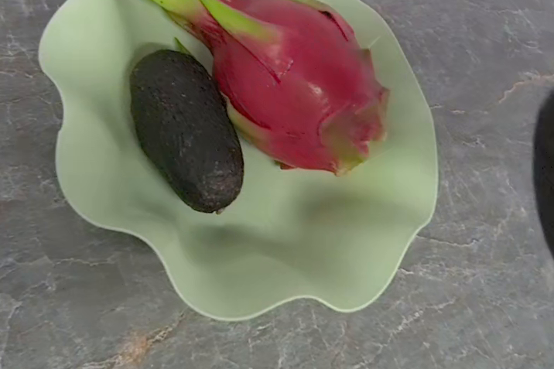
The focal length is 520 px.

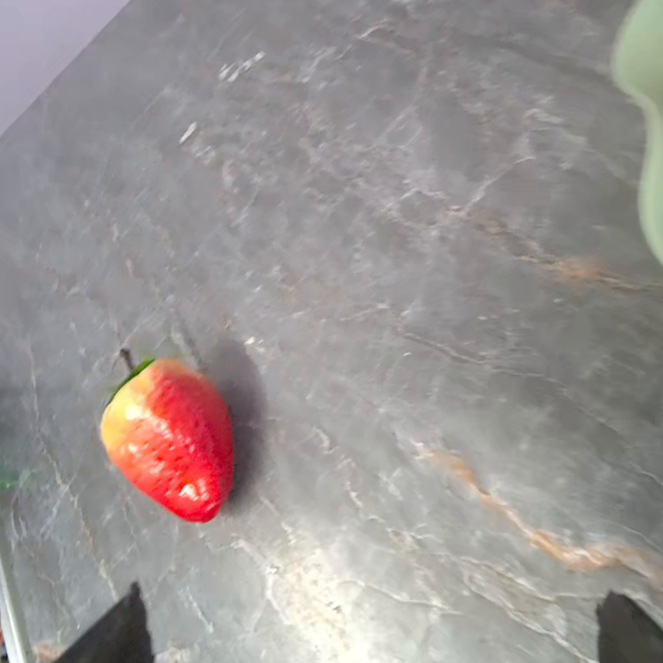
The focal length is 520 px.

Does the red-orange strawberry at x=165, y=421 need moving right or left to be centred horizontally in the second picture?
right
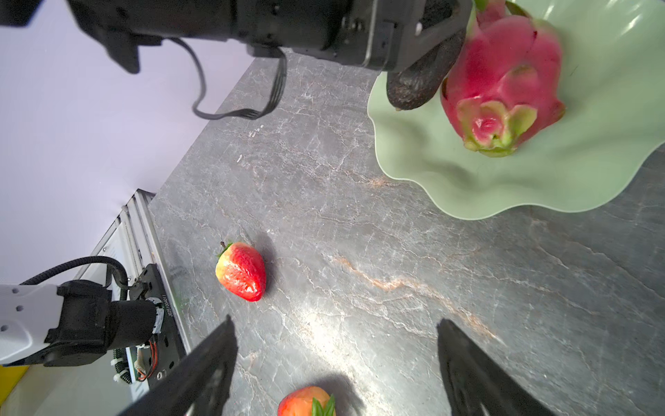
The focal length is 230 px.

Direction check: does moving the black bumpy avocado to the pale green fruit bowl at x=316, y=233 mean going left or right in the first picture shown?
right
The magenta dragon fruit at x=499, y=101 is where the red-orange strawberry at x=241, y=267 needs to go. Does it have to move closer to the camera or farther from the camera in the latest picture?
closer
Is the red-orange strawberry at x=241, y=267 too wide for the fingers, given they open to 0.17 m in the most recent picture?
no
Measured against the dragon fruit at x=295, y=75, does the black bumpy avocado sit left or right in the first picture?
left
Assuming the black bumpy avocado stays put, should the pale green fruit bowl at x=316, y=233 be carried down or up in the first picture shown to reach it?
up
